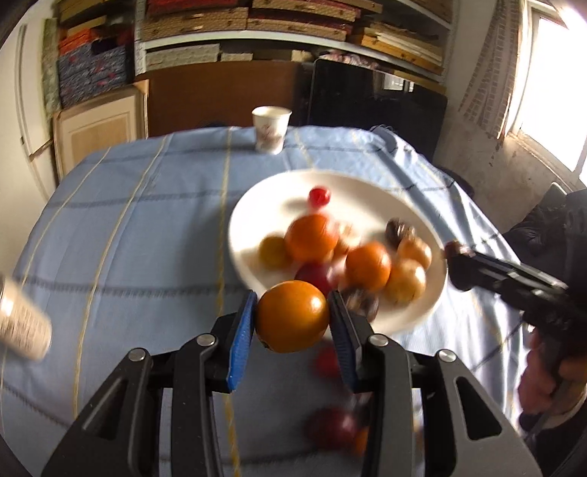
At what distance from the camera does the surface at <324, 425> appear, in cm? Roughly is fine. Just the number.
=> 12
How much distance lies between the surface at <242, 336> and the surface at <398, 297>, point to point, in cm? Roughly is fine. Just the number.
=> 18
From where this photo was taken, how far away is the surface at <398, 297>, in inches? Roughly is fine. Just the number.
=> 8
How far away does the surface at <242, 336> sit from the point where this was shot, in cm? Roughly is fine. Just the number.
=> 8
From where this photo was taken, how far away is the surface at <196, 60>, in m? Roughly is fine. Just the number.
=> 0.86
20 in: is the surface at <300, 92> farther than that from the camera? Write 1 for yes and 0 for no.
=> 1
